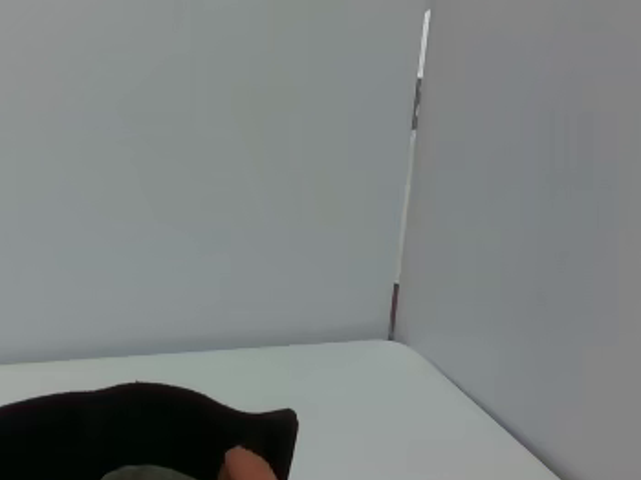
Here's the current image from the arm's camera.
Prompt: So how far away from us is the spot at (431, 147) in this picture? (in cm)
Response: Around 91.1 cm

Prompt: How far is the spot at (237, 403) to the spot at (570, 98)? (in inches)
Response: Around 12.7 in

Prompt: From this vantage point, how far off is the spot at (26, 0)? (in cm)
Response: Around 77.1 cm

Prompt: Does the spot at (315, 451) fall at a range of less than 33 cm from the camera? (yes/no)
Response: No

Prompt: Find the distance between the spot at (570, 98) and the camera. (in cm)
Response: Around 75.1 cm

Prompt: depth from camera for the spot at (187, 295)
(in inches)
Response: Around 35.3 in

